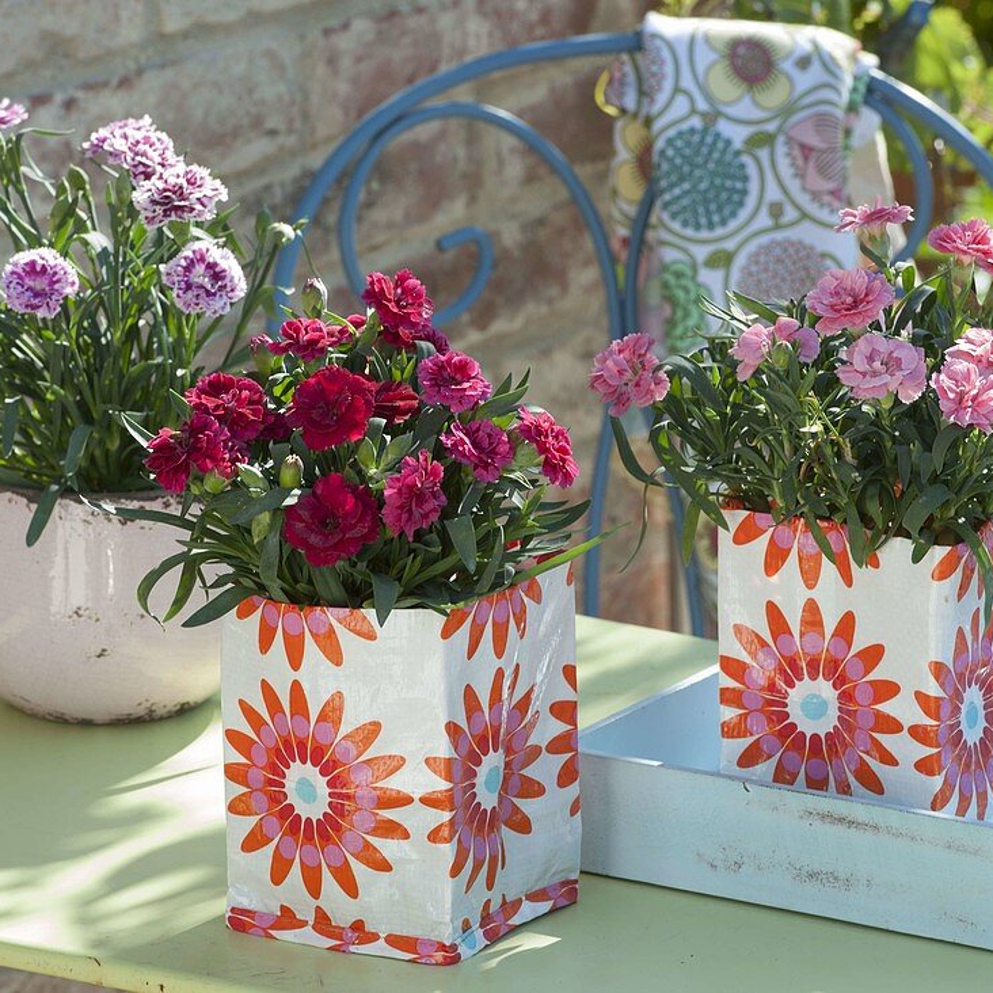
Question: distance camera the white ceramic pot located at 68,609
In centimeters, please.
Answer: 148.2 centimeters

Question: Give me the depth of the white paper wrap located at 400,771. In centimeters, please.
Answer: 125.9 centimeters

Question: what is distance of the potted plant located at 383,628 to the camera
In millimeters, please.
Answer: 1249 millimeters

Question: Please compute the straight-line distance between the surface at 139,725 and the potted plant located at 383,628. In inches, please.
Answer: 11.8 inches

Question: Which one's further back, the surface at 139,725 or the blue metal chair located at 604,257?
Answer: the blue metal chair located at 604,257

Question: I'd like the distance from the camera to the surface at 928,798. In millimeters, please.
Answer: 1308 millimeters

